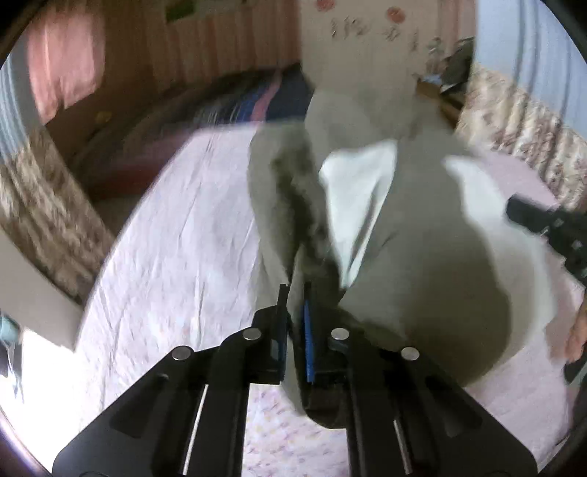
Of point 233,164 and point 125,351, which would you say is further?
point 233,164

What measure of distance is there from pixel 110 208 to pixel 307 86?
6.098 feet

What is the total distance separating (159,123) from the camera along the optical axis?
1167 mm

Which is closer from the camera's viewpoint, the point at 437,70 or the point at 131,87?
the point at 437,70

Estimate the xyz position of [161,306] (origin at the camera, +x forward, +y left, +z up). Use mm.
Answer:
(188, 131, -70)

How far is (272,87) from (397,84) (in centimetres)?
147.8

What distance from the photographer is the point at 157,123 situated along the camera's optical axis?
117.5 cm

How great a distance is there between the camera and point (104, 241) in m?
0.88

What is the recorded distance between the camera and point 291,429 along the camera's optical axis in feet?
0.40

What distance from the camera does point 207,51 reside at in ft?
6.77

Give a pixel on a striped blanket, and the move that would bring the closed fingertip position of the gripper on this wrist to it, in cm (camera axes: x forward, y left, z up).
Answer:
[250,106], offset (100.3, 25.1, 77.1)

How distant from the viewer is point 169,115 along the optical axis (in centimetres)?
123.2

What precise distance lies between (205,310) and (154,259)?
98 millimetres

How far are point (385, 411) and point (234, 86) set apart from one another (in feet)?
7.16

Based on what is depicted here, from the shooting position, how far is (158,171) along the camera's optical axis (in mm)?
1295

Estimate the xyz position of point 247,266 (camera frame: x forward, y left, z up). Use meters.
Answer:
(0.219, 0.046, -0.030)

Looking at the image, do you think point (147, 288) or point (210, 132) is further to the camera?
point (210, 132)

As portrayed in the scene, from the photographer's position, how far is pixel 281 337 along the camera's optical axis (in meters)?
0.08

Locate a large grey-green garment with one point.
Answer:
(422, 257)

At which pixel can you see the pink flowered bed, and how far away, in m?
[176,239], 0.246 m
